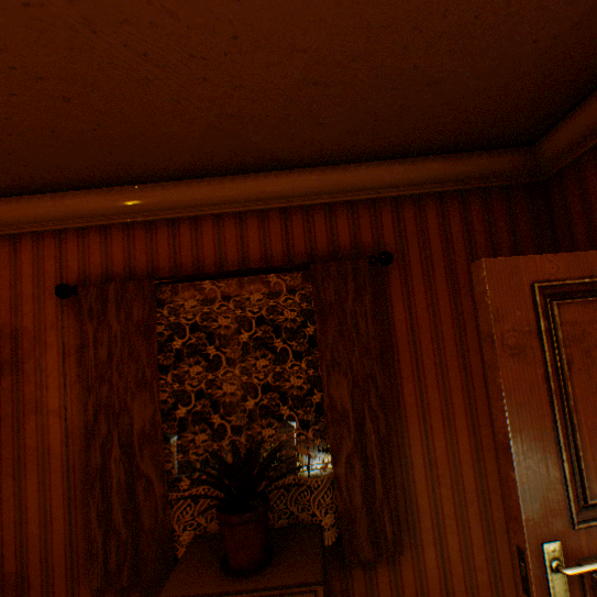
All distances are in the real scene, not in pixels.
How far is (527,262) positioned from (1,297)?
3213 mm

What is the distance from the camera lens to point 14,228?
2564 mm

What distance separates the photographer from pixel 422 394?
7.72 feet

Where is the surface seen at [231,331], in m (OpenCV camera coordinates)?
(-0.47, 0.24, 2.53)

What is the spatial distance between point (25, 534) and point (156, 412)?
119 centimetres

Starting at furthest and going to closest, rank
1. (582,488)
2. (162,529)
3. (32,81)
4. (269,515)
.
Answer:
(269,515)
(162,529)
(32,81)
(582,488)

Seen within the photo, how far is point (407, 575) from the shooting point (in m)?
2.22

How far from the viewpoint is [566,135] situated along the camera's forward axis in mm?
2142

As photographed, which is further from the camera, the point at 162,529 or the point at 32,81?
the point at 162,529

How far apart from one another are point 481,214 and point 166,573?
10.3 feet

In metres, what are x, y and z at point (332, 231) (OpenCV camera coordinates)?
(0.25, -0.48, 2.51)

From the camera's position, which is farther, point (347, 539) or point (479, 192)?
point (479, 192)

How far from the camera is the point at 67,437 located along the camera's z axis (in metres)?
2.41

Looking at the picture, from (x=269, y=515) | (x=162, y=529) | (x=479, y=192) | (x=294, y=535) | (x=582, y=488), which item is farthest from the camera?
(x=269, y=515)

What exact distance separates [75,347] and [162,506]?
1210mm

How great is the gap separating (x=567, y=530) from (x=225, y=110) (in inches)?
91.9

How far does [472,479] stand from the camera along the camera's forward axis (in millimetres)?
2273

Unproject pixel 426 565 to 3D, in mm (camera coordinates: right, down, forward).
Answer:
(834, 1739, 2221)

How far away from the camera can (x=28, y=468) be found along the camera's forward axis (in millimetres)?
2401

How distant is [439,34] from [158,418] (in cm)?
252

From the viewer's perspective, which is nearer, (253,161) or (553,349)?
(553,349)

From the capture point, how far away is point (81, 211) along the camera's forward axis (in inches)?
100

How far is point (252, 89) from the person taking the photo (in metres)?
1.69
